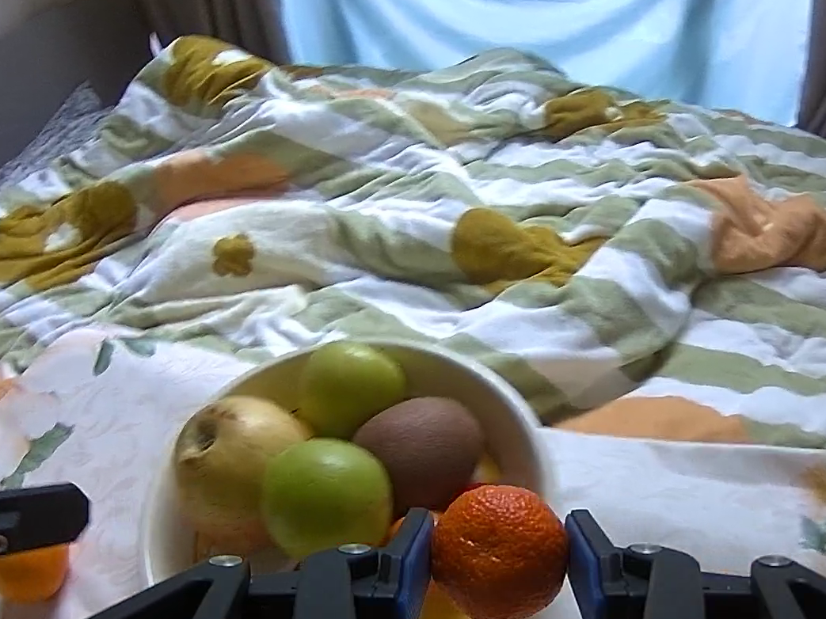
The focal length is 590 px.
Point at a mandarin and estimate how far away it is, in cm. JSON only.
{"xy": [497, 555], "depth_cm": 11.8}
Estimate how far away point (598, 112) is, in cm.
96.6
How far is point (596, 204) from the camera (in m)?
0.768
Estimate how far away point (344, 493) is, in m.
0.212
